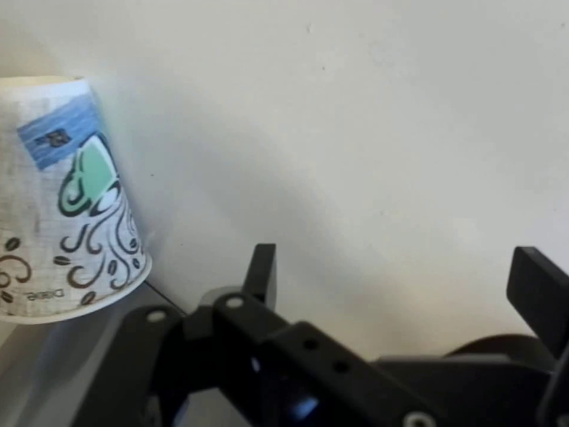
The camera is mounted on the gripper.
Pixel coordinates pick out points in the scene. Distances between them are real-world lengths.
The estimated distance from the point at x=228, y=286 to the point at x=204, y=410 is 8.6 cm.
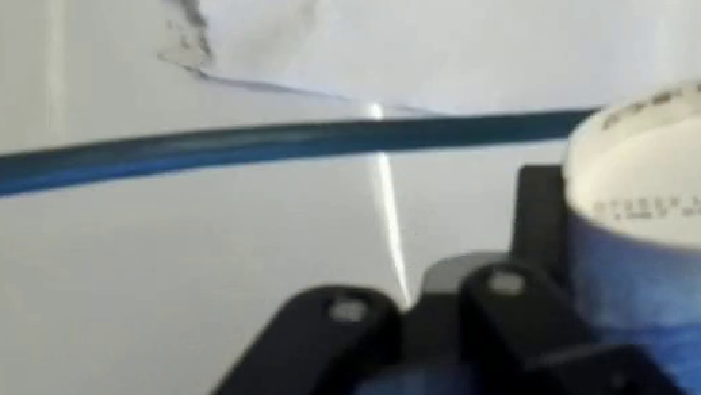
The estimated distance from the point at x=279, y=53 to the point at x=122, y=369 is 11.7 cm.
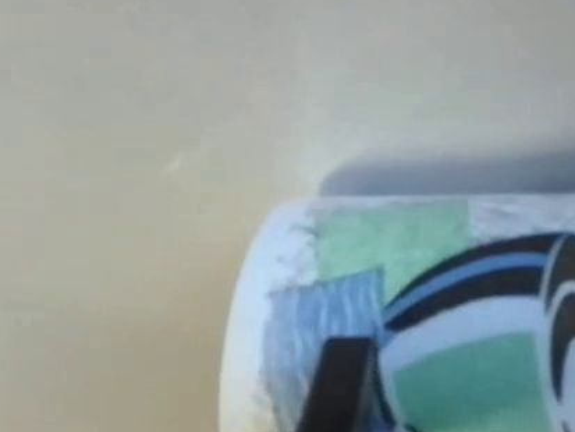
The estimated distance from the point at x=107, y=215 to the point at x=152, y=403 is 8.0 cm.
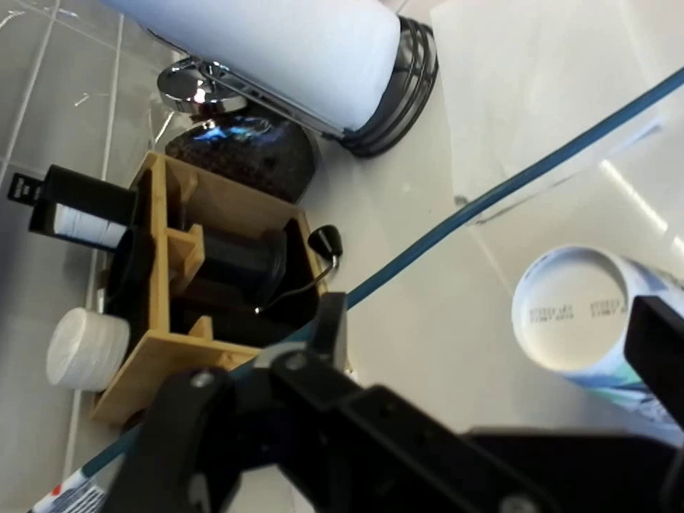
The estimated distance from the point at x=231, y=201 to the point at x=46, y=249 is 19.8 cm.
